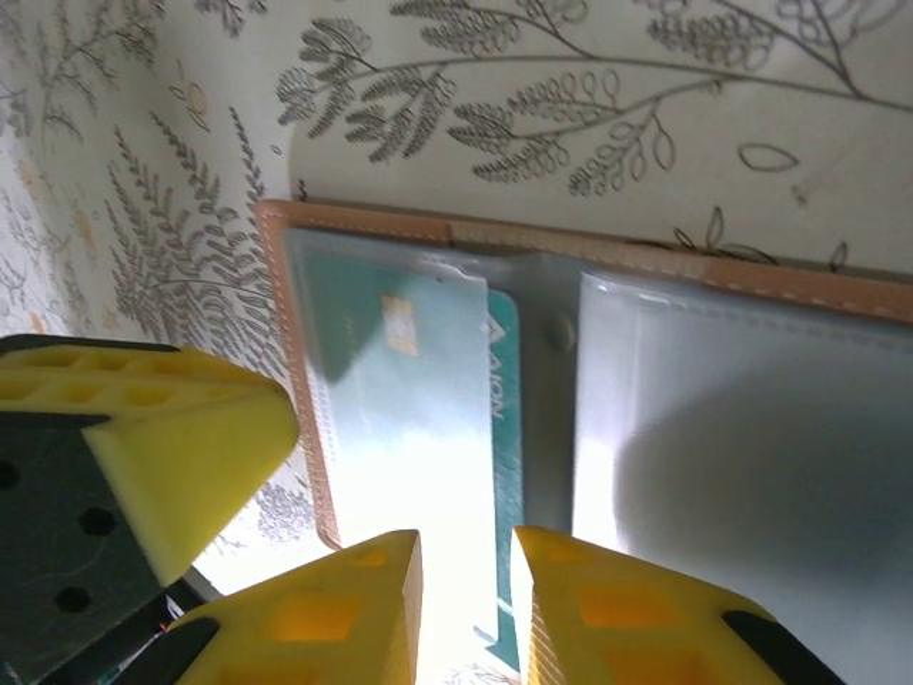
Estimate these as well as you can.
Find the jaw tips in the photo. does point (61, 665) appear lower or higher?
Point (61, 665) is lower in the photo.
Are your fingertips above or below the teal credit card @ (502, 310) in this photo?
In the photo, the fingertips are below the teal credit card @ (502, 310).
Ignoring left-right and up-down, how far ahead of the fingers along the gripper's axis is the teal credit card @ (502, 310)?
1.3 centimetres ahead.
